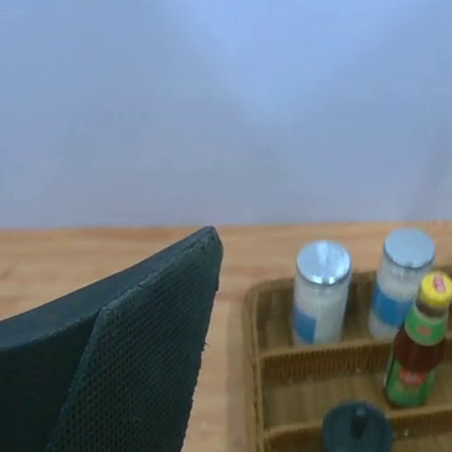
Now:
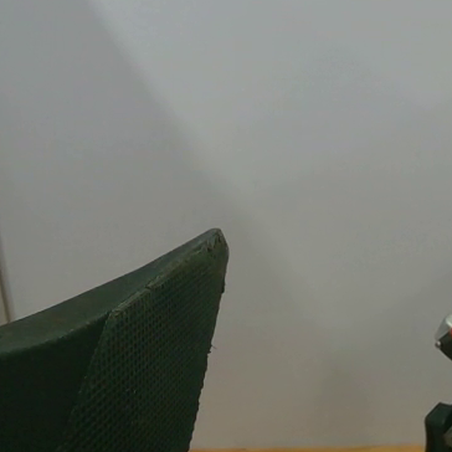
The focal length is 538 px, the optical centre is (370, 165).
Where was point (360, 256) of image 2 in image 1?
[281, 17]
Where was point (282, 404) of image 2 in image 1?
[197, 182]
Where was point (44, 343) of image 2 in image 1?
on the gripper
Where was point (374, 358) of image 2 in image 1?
[296, 135]
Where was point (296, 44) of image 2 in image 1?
out of view
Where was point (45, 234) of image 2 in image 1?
out of view
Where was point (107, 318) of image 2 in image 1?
on the gripper
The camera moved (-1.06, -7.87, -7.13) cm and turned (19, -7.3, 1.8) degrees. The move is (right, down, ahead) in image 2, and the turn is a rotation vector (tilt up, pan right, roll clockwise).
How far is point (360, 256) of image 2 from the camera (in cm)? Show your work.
Match in image 1: (281, 17)
Lens distortion: small
With the camera's turn undone = (281, 17) rotated by (-19, 7.3, -1.8) degrees = (351, 202)
Parallax in y = 202 - 256 = -54 px
Pixels from centre = 202 - 165 = 37 px
Depth = (focal length × move down - pixels from centre × move ahead) / parallax = (538 × (-7.87) - 37 × (-7.13)) / (-54) = (-4234.06 - (-263.81)) / (-54) = -3970.25 / (-54) = 73.5 cm
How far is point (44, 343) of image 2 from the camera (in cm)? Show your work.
Match in image 1: it moves with the camera, so can't triangulate
Estimated depth ≈ 6.7 cm
